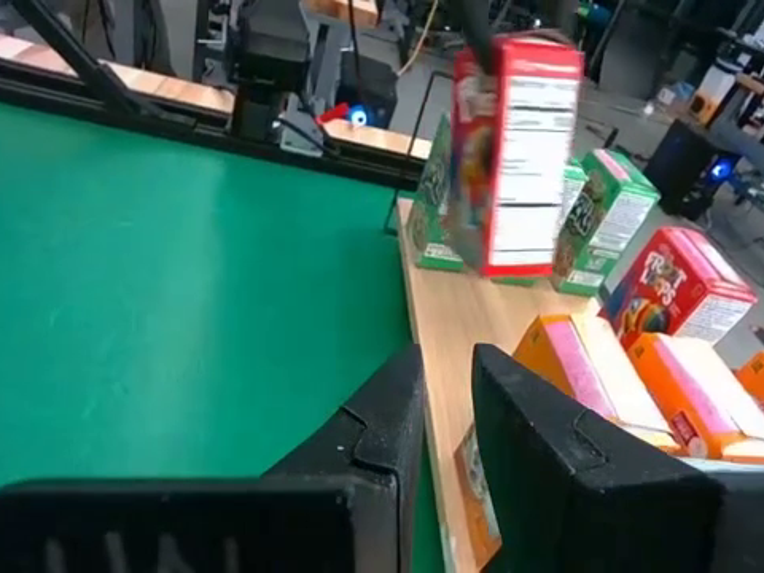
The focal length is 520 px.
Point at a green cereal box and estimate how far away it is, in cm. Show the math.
Position in the image: (619, 196)
Edges: (554, 283), (631, 162)
Size in the image = √((631 - 554)² + (283 - 162)²) = 143 px
Actual size ≈ 12.8 cm
Depth = focal length · actual size / size in the image = 520 · 12.8 / 143 = 46.5 cm
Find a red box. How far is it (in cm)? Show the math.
Position in the image: (683, 295)
Edges: (635, 261), (716, 342)
Size in the image = √((716 - 635)² + (342 - 261)²) = 115 px
Actual size ≈ 8.1 cm
Depth = focal length · actual size / size in the image = 520 · 8.1 / 115 = 36.6 cm
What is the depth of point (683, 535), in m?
0.039
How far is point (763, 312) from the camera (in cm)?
250.4
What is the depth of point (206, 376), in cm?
36.2
